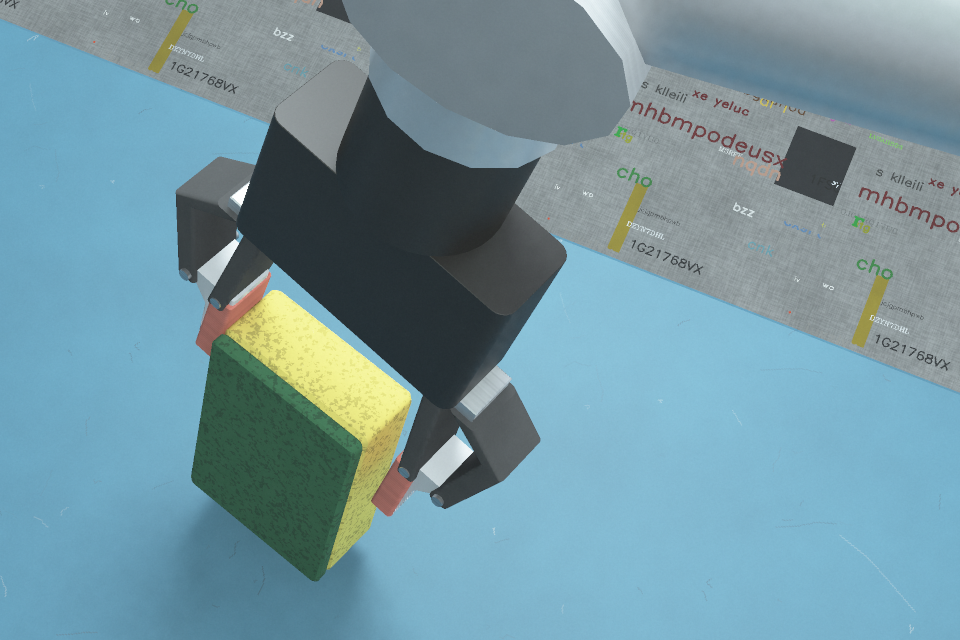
[request] Quick check: the sponge wider than 14 cm? True or false?
[reply] False.
[request] How far back from the lens is the sponge? (Unit: centimetres) A rough figure will do.
[reply] 67 cm.
